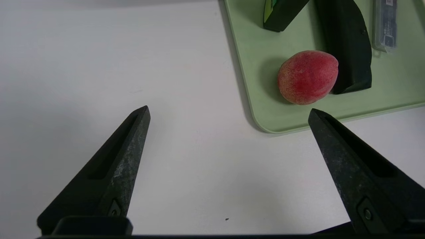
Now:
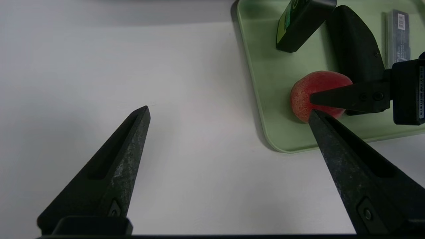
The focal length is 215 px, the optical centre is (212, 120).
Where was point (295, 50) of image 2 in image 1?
[283, 29]
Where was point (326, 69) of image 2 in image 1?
[313, 47]
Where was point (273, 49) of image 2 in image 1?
[259, 29]
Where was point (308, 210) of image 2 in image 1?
[295, 187]
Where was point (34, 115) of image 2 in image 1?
[15, 106]
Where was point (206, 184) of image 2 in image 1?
[196, 167]
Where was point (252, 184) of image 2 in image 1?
[241, 165]
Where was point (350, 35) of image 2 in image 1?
[337, 12]
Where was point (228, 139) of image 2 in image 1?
[217, 122]
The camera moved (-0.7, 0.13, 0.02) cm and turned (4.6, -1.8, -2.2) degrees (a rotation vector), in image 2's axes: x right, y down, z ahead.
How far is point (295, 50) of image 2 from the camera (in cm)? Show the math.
Match in image 1: (283, 29)
Lens distortion: small
Without the rotation = (283, 29) rotated by (-4.6, 1.8, 2.2) degrees = (291, 51)
Disparity in x = 291 − 295 = -4 px, too small to triangulate
Estimated depth ≈ 33.7 cm
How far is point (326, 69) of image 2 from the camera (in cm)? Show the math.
Match in image 1: (313, 47)
Lens distortion: small
Without the rotation = (313, 47) rotated by (-4.6, 1.8, 2.2) degrees = (321, 69)
Disparity in x = 321 − 326 = -5 px, too small to triangulate
Estimated depth ≈ 34.7 cm
